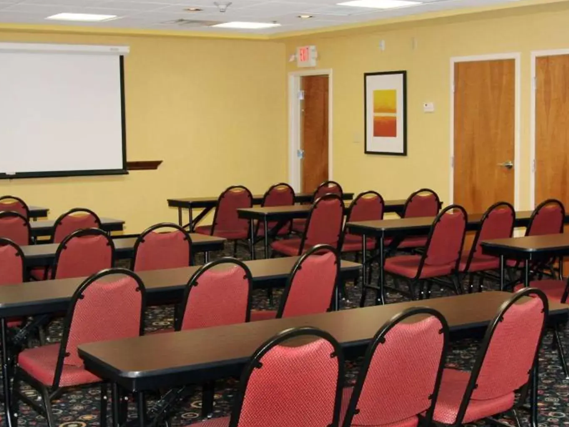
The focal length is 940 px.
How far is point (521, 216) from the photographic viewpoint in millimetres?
8193

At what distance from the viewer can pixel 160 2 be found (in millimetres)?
9009

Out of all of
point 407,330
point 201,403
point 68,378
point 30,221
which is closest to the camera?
point 407,330

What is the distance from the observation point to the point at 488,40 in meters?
10.3

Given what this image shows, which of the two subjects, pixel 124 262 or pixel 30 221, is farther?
pixel 124 262

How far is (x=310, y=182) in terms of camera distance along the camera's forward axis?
13.6 meters

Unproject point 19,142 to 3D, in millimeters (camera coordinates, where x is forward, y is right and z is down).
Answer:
(11845, -3280, -888)

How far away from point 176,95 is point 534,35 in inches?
205

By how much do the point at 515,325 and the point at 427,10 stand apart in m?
6.74

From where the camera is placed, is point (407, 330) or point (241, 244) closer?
point (407, 330)

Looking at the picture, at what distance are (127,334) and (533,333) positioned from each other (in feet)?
6.00

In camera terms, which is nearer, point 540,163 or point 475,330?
point 475,330

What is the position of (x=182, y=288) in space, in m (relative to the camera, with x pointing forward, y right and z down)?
(4.69, -0.50, 0.37)

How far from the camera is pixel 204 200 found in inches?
401

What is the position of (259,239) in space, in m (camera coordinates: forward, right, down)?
(10.03, -0.26, 0.27)

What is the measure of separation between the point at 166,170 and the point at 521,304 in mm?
9840

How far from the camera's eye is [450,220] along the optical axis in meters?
6.95

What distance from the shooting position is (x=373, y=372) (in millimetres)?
3153

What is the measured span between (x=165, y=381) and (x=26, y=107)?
9.35m

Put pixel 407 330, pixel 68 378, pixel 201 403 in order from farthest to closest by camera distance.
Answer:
pixel 201 403 → pixel 68 378 → pixel 407 330

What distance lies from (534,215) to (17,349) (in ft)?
13.7

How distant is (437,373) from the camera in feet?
11.1

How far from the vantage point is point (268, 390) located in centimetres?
290
